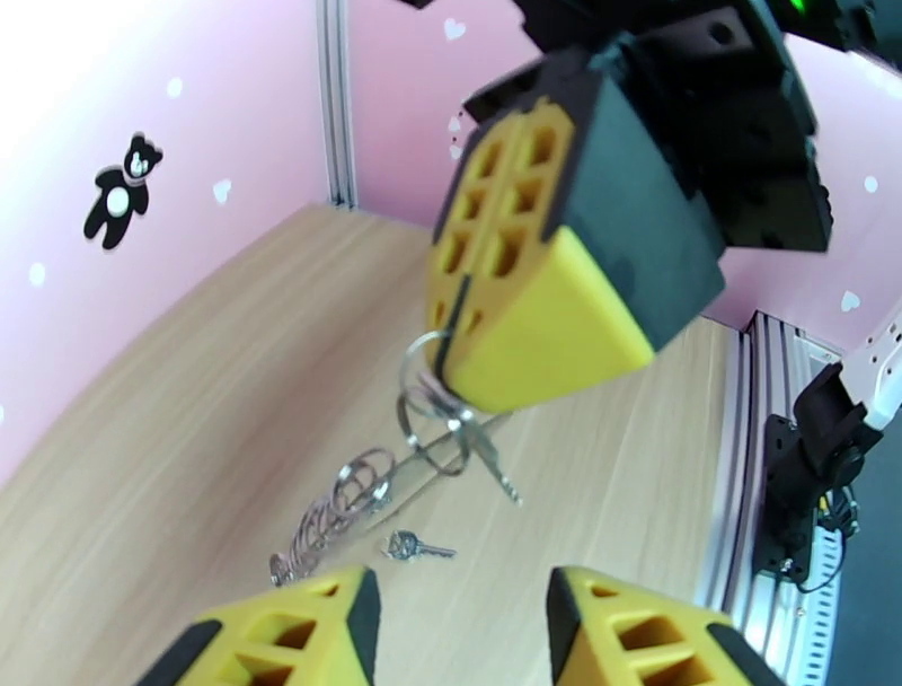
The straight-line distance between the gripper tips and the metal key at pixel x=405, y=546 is 28.4 centimeters.
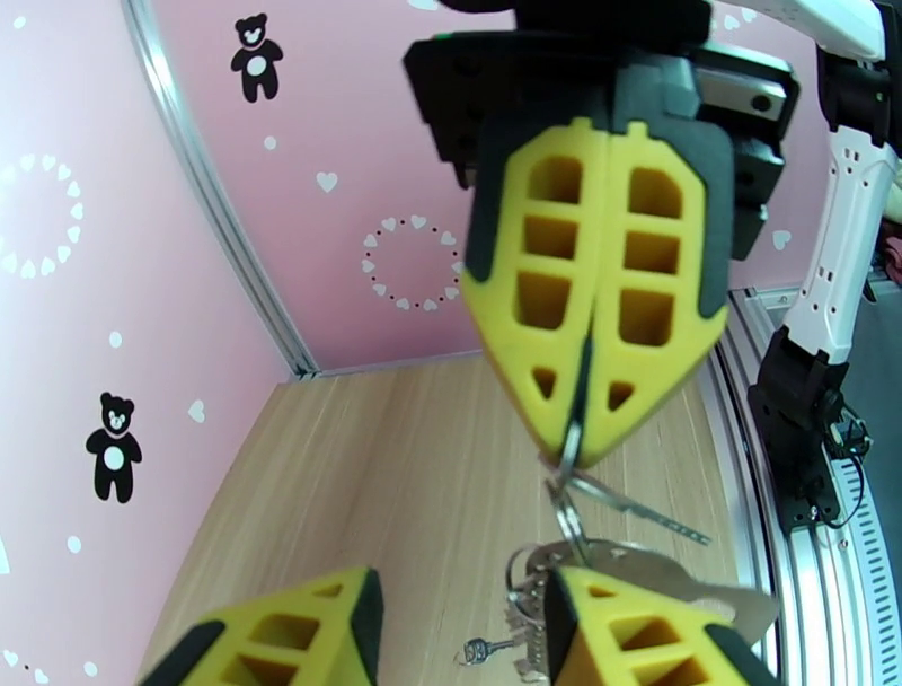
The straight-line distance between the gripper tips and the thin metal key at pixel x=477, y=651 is 35.4 centimeters.
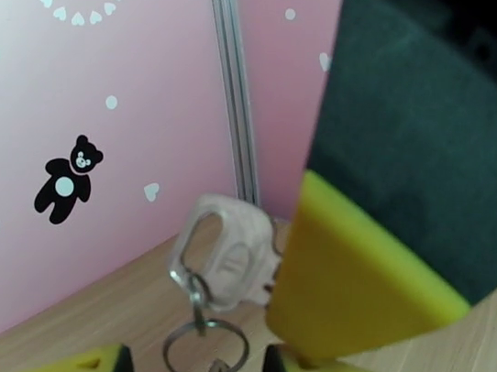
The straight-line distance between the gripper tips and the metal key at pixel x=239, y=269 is 2.8 centimeters.
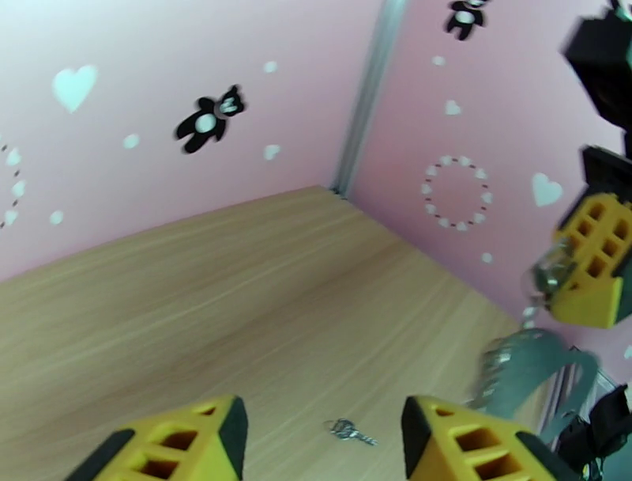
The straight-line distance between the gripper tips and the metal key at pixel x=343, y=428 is 29.0 centimeters.
